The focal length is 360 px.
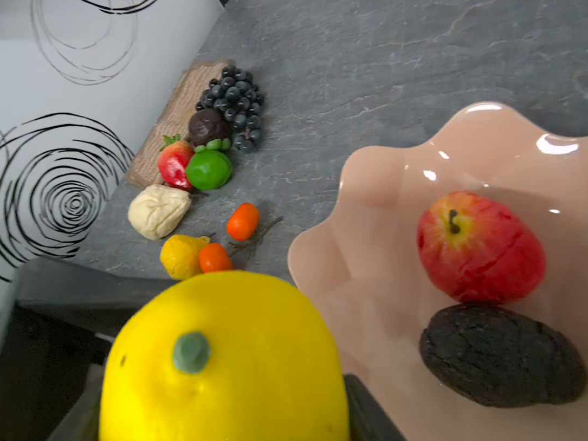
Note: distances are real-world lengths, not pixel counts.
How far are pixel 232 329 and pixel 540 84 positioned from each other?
0.391 meters

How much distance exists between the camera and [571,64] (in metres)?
0.357

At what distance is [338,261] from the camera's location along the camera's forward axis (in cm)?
32.8

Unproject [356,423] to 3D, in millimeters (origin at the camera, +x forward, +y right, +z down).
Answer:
(80, 11, 38)

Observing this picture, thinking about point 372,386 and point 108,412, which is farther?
point 372,386

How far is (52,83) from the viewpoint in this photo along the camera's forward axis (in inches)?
21.67

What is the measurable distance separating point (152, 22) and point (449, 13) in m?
0.534

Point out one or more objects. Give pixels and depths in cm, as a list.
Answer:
- red apple [479, 246]: 25.7 cm
- large yellow lemon [223, 399]: 6.5 cm
- dark avocado [505, 356]: 23.8 cm

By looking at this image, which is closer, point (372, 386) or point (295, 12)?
point (372, 386)

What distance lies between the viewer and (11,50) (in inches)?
19.36

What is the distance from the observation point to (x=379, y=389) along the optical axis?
284 millimetres

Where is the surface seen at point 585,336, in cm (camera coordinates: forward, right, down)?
(26.8, 17.2, 6.3)

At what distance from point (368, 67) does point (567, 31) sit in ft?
0.591

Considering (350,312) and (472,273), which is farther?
(350,312)

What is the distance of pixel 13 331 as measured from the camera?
0.124 metres

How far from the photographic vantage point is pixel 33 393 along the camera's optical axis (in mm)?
128

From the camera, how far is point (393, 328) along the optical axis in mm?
314
